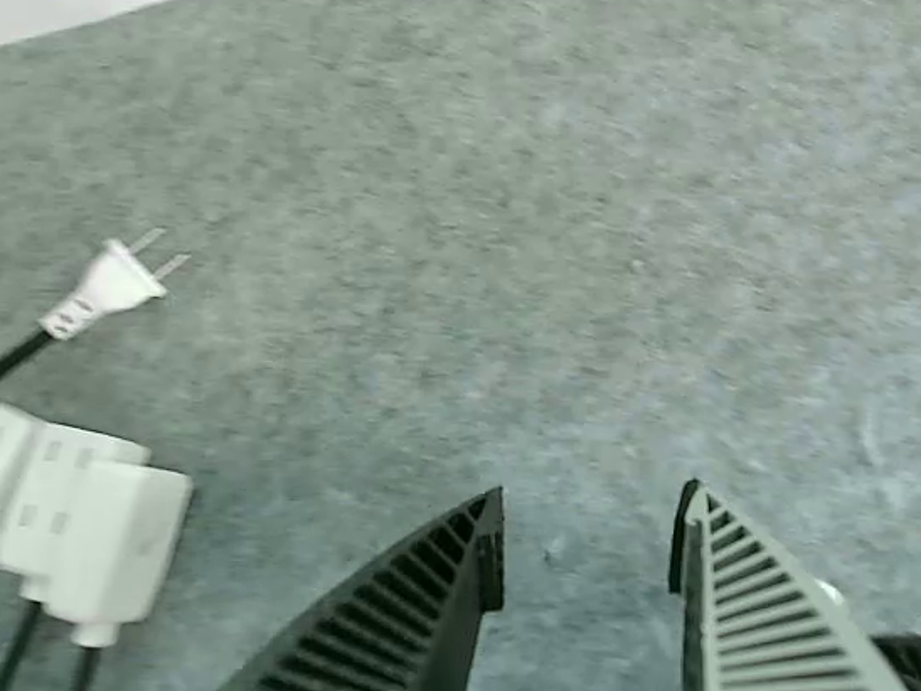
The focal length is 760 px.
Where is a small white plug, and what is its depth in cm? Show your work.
Position in the image: (118, 282)
Endpoints: (97, 255), (122, 310)
Size in the image = sqrt((122 - 97)^2 + (310 - 255)^2) = 60 px
Physical size ≈ 2.0 cm
Depth = focal length * physical size / size in the image = 760 * 2.0 / 60 = 25.3 cm
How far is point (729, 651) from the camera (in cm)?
9.2
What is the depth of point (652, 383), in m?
0.251
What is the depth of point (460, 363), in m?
0.261
